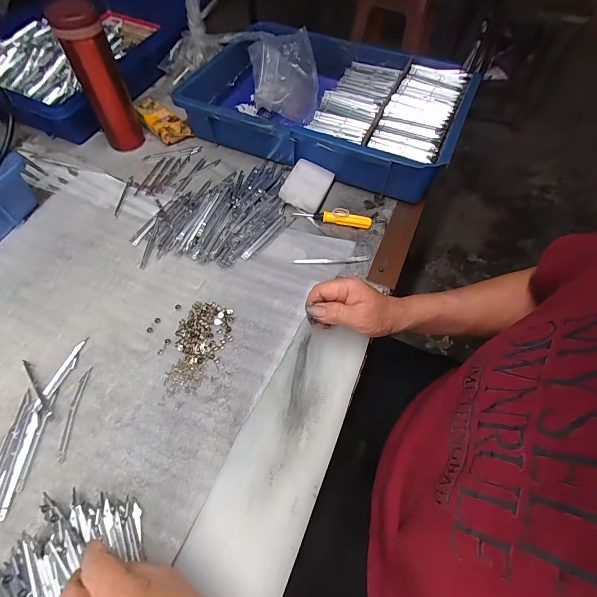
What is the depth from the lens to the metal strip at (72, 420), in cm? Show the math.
Edges: (86, 370), (58, 462)
True span across the view ≈ 10.2 cm
Span in the image = sqrt((86 - 58)^2 + (462 - 370)^2) = 96 px
Focal length ≈ 340 px
Depth = focal length * true span / span in the image = 340 * 10.2 / 96 = 36.1 cm
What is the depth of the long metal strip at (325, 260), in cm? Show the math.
Edges: (293, 263), (369, 259)
True span across the view ≈ 10.5 cm
Span in the image = sqrt((369 - 293)^2 + (263 - 259)^2) = 76 px
Depth = focal length * true span / span in the image = 340 * 10.5 / 76 = 47.0 cm
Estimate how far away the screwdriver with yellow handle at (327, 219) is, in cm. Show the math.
Edges: (292, 212), (371, 225)
True span across the view ≈ 11.6 cm
Span in the image = sqrt((371 - 292)^2 + (225 - 212)^2) = 80 px
Depth = focal length * true span / span in the image = 340 * 11.6 / 80 = 49.3 cm
